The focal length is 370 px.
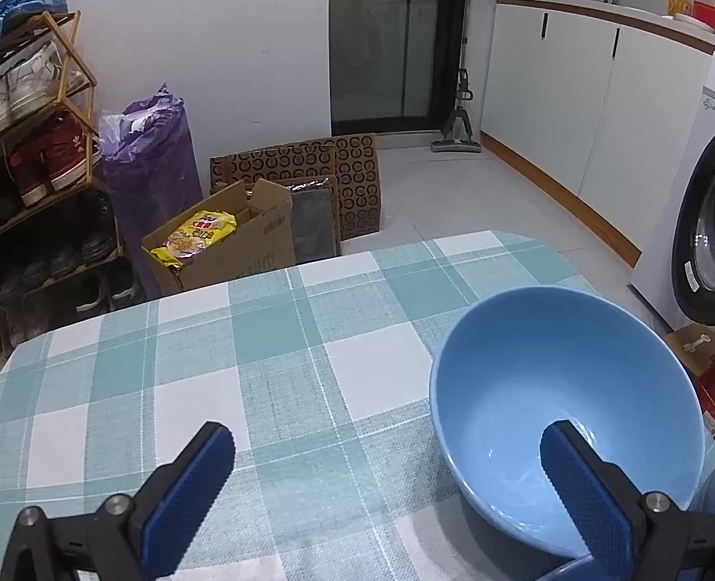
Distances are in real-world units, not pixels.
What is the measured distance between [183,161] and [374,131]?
3.864 feet

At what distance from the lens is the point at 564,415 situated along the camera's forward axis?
0.739 feet

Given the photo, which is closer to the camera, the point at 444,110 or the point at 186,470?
the point at 186,470

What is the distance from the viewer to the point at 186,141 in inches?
31.10

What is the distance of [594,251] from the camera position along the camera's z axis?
3.775 feet

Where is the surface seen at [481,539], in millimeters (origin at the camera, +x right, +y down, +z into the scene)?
(73, 151, 180)

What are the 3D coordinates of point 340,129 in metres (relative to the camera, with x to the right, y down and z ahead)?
(-0.094, -0.793, 1.704)

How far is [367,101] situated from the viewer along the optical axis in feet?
5.434

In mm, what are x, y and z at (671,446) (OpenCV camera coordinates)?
(184, 89, 145)

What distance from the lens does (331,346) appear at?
0.302 meters

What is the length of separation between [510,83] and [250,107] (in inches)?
49.54

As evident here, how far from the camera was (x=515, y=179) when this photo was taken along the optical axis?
1.584 m

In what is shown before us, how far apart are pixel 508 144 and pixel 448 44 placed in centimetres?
59.4

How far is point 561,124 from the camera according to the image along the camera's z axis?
1251mm

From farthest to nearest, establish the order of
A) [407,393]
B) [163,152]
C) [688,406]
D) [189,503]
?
[163,152], [407,393], [688,406], [189,503]

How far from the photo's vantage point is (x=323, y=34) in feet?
2.755

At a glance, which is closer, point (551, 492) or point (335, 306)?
point (551, 492)

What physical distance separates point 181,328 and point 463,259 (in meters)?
0.295

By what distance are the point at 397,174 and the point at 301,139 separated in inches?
25.71

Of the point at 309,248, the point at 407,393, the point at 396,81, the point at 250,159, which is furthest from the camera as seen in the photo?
the point at 396,81

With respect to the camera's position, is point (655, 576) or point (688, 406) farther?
point (688, 406)

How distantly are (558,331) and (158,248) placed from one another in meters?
0.730

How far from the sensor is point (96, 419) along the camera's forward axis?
24.4 centimetres
